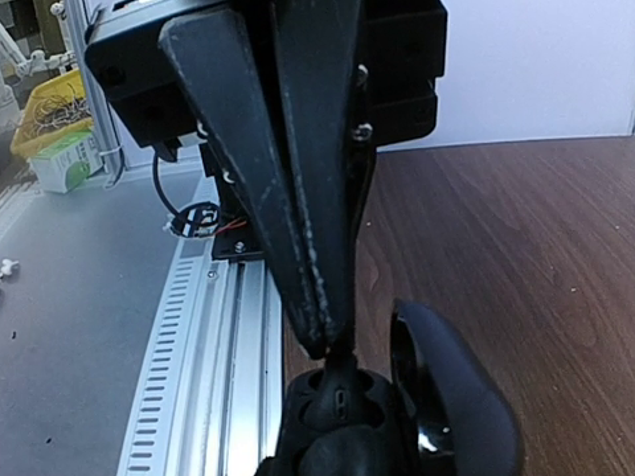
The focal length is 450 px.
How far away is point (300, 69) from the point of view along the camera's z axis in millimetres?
87

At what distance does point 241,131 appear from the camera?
85 millimetres

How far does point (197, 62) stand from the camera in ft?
0.289

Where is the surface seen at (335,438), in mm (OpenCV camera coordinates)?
(3, 32, 67)

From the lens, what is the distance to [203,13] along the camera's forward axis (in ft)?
0.299

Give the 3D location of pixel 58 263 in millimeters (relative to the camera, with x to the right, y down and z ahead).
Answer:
(-340, 34, 524)

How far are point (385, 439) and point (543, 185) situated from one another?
0.595 metres

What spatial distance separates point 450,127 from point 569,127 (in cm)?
25.4

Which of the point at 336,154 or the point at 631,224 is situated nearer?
the point at 336,154

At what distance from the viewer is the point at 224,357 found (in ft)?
1.229

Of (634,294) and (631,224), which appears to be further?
(631,224)

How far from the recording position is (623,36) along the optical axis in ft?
2.140

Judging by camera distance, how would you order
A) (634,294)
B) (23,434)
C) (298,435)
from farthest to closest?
1. (634,294)
2. (23,434)
3. (298,435)

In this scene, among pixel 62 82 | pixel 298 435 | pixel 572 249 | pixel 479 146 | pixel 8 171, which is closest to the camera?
pixel 298 435

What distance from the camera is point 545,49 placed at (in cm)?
66.6

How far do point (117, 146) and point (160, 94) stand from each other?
0.670 metres

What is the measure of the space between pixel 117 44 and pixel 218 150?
0.045 meters

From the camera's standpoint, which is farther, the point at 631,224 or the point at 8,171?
the point at 8,171

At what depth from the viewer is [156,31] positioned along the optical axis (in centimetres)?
9.7

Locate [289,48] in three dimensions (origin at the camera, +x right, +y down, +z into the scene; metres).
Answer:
(-0.006, -0.039, 0.088)

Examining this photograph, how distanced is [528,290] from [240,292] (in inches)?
11.32

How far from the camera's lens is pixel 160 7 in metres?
0.098

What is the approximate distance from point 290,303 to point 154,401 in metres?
0.315
